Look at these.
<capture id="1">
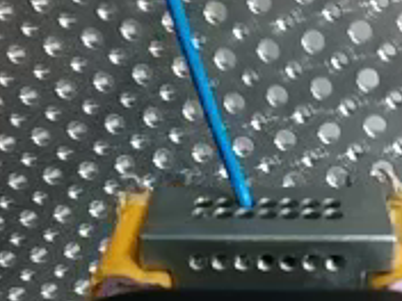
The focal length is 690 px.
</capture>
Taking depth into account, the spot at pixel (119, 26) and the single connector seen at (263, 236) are 229 mm apart.
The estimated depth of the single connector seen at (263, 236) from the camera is 111 mm.
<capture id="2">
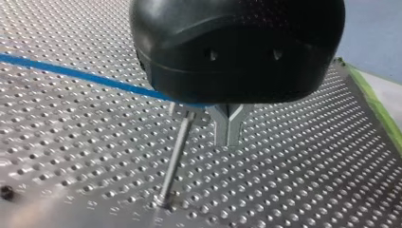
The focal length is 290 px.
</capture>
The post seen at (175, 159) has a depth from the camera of 248 mm.
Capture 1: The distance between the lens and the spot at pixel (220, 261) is 114 mm.
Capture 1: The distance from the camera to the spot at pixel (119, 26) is 323 mm.
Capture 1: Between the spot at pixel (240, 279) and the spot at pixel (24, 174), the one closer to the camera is the spot at pixel (240, 279).
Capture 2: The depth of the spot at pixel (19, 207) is 236 mm.
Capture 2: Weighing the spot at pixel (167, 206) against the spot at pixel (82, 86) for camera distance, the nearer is the spot at pixel (167, 206).
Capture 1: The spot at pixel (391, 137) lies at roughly 288 mm from the camera.
